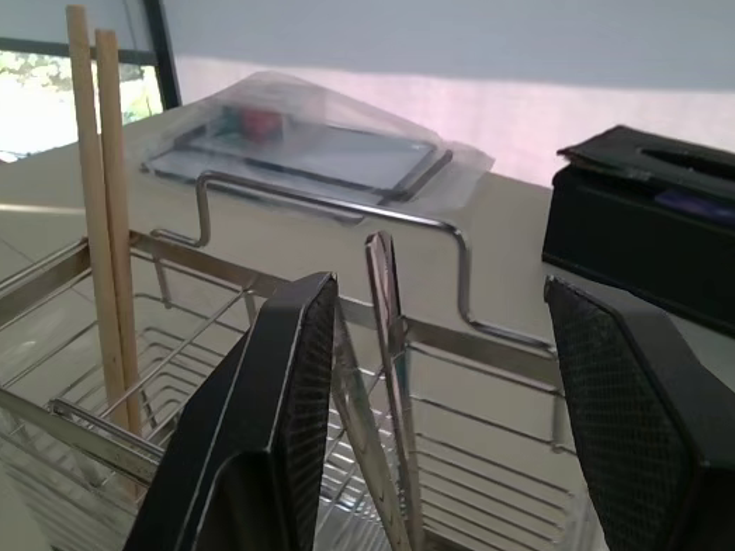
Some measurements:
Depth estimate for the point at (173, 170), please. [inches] 24.6 in
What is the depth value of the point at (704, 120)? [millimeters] 623 mm
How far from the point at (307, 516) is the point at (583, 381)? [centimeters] 4.6 cm
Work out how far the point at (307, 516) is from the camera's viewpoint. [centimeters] 7.2 cm
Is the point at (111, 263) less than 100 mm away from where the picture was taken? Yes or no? No
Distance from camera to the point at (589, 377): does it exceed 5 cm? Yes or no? Yes
